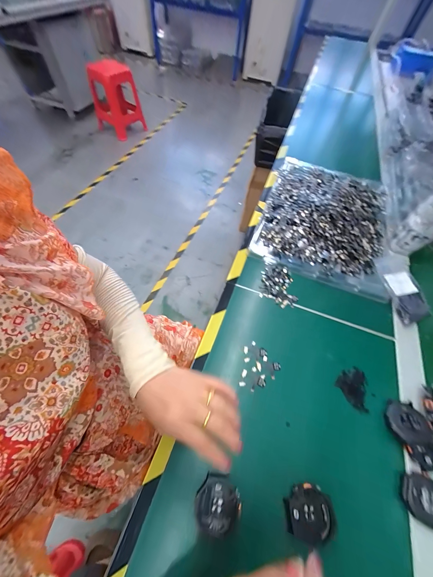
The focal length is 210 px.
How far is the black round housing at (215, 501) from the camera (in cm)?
23.4
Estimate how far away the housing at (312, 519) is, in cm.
23.4
